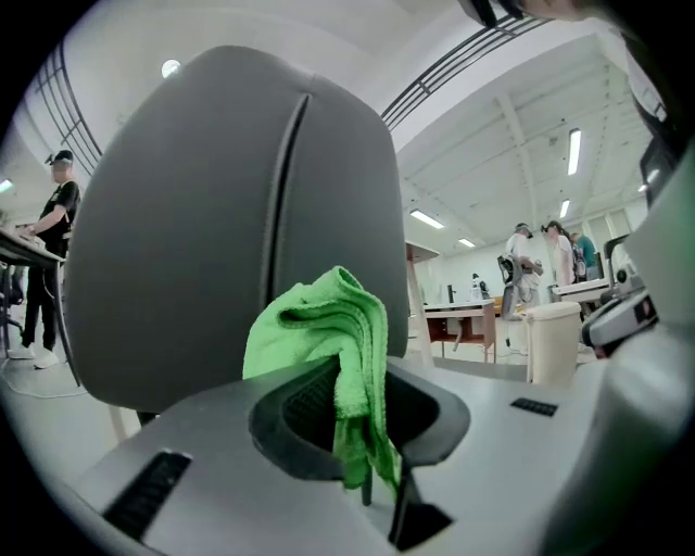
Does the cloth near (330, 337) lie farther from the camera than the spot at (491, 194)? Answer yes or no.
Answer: No
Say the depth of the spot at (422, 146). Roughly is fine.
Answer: 66 inches
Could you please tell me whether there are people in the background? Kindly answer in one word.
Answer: Yes
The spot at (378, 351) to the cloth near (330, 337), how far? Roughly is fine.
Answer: 1 inch
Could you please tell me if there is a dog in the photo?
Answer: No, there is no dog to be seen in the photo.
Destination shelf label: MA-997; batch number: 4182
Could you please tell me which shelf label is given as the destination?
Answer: The destination shelf label is MA-997.
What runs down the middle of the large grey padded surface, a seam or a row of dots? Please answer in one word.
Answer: Seam
